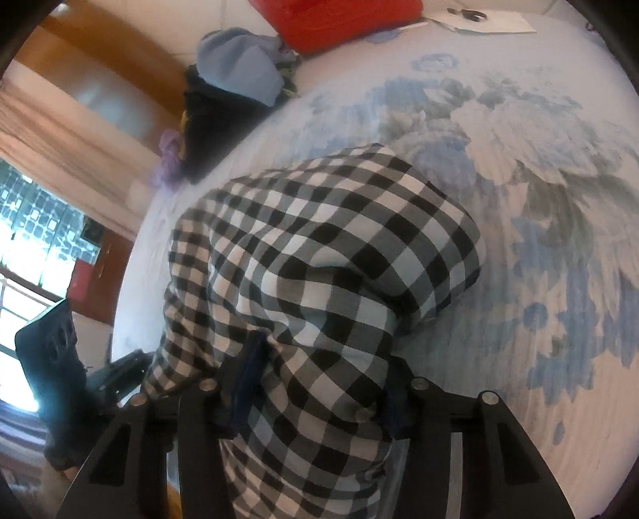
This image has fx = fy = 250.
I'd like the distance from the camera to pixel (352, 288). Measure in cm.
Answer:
It's roughly 8.8 centimeters from the lens.
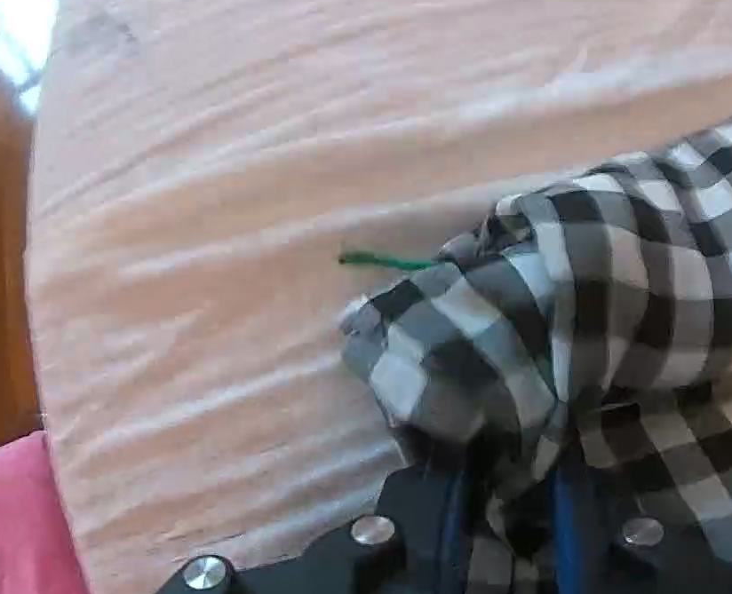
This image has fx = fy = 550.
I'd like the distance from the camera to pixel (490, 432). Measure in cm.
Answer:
It's roughly 10.0 centimeters from the lens.
